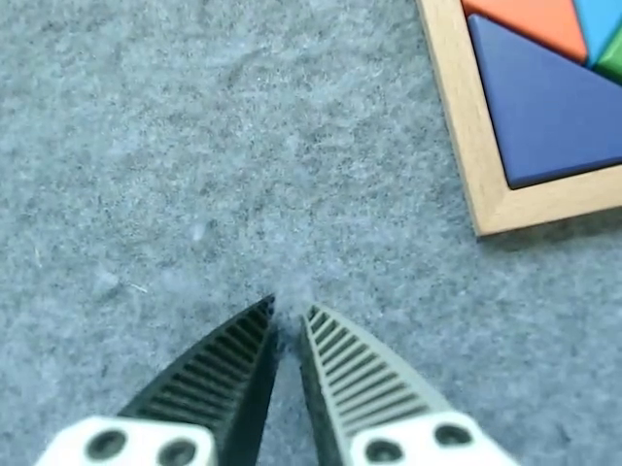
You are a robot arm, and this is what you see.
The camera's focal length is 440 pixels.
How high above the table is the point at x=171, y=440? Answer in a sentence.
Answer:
Its height is 6.1 cm.
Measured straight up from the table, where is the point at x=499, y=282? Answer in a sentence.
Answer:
It's 0.0 cm up.
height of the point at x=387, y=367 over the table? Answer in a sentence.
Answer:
It's 3.1 cm up.
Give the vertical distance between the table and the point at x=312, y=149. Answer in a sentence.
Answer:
Its height is 0.0 cm.
